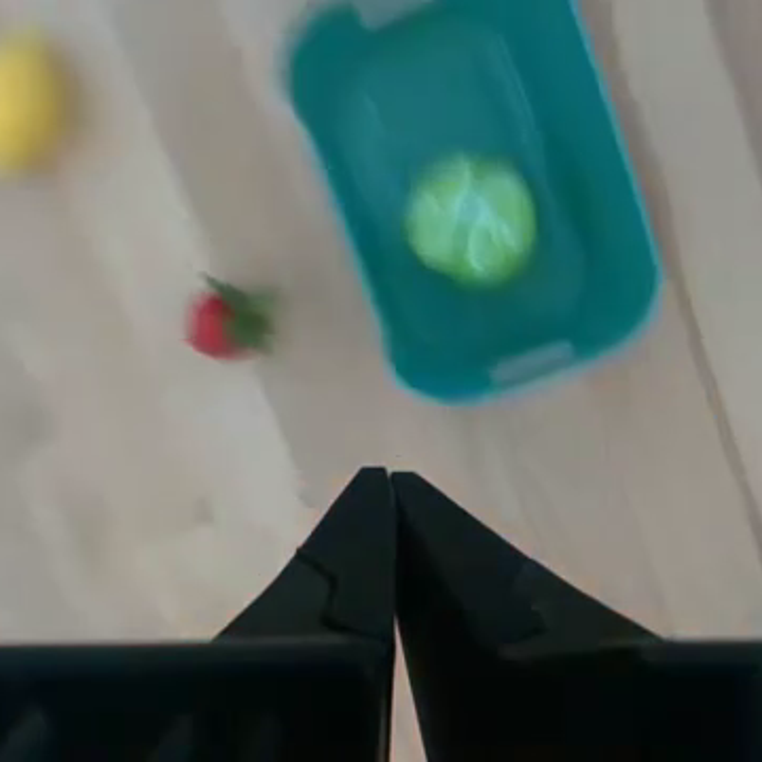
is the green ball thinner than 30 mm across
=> no
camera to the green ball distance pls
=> ~258 mm
